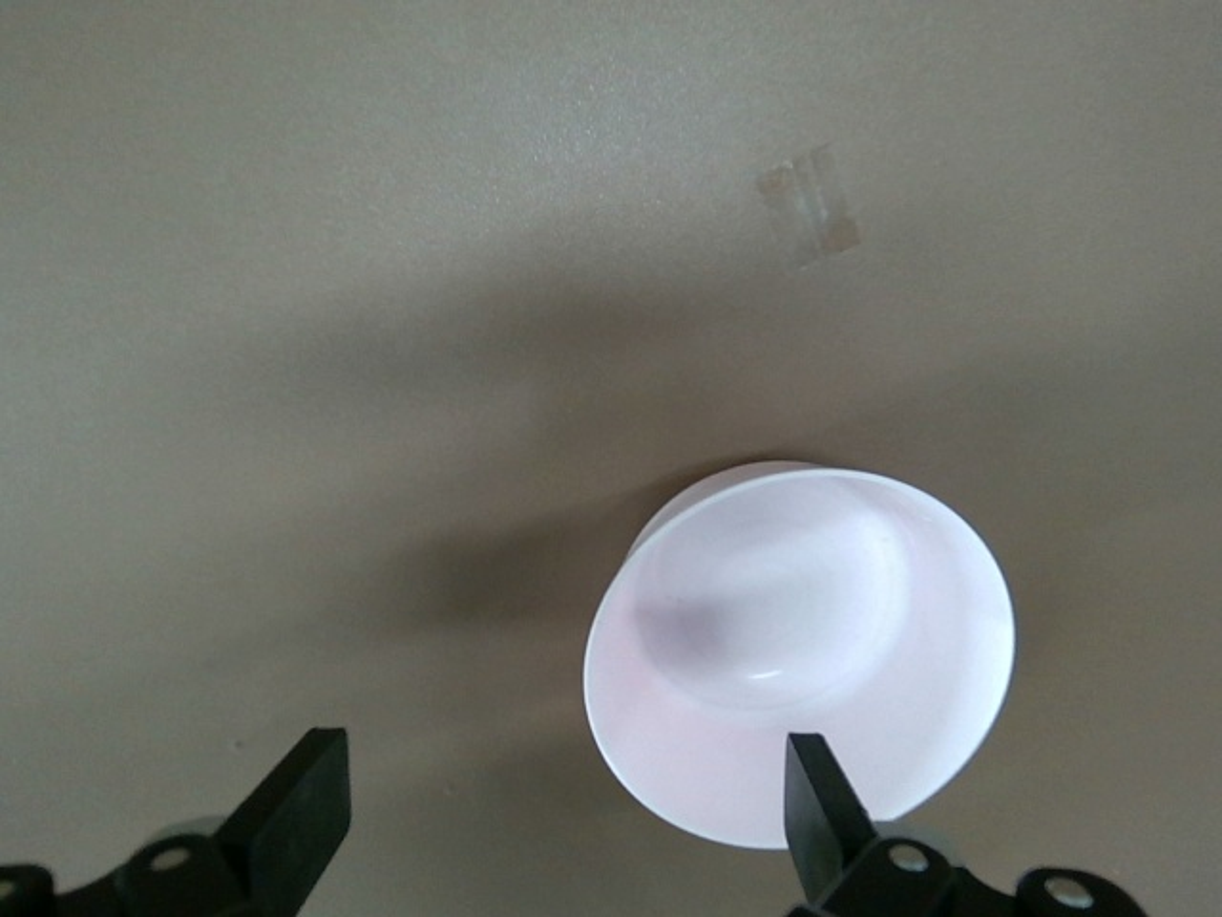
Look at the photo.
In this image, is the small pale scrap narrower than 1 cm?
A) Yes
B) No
B)
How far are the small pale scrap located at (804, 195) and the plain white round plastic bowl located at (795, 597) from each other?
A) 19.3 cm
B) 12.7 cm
B)
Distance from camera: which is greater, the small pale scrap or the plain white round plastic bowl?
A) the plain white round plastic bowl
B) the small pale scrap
A)
